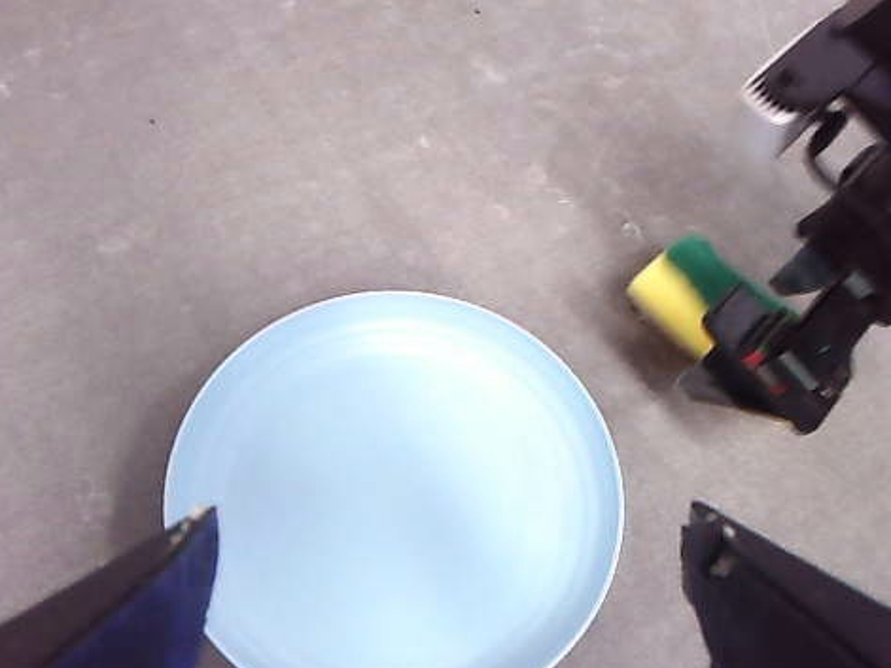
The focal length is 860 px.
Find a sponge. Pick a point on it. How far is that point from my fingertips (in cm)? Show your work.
Where the fingertips would meet: at (450, 534), depth ≈ 13.3 cm
Sponge: at (674, 292), depth ≈ 42.8 cm
Forward = object depth - fingertip depth = 42.8 - 13.3 = 29.5 cm
Right of the fingertips ≈ 11.1 cm
Down from the fingertips ≈ -6.1 cm
Total distance = √(forward² + right² + down²) = √(29.5² + 11.1² + (-6.1)²) = 32.1 cm
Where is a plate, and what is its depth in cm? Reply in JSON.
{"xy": [405, 464], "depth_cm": 39.9}
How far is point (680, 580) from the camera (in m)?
0.102
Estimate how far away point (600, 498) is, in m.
0.394
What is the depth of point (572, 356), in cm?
44.5
